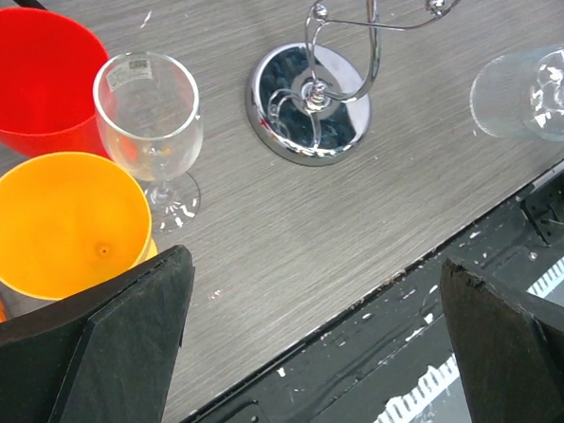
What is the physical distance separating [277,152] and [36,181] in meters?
0.24

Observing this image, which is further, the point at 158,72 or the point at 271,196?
the point at 271,196

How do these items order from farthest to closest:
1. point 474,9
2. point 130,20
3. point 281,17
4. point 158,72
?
point 474,9 > point 281,17 > point 130,20 > point 158,72

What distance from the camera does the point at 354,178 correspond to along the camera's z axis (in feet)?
1.54

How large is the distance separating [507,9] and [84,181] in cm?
64.7

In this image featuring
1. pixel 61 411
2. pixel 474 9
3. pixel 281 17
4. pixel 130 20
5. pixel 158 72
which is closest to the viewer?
pixel 61 411

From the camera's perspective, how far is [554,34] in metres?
0.61

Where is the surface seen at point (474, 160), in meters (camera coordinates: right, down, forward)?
(0.255, -0.067, 0.517)

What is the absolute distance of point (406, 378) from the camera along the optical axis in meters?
0.43

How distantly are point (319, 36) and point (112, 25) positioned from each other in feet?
0.76

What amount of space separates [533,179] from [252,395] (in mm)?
459

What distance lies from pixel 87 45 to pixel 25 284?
15.0 cm

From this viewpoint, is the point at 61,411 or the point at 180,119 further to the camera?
the point at 180,119

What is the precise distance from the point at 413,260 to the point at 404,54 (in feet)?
0.89

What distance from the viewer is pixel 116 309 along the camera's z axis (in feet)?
0.32

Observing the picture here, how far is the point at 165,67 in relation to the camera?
21.9cm

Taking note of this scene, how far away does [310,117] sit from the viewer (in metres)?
0.45

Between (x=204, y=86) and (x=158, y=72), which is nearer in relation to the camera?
(x=158, y=72)

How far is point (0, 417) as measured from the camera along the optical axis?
6.6 cm

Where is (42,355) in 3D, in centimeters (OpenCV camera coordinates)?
(-4.0, 2.4, 7.2)

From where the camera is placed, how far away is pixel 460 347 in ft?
0.40

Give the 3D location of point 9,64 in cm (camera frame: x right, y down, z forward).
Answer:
(-17.6, -9.5, 28.4)

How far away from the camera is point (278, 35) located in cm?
48.6
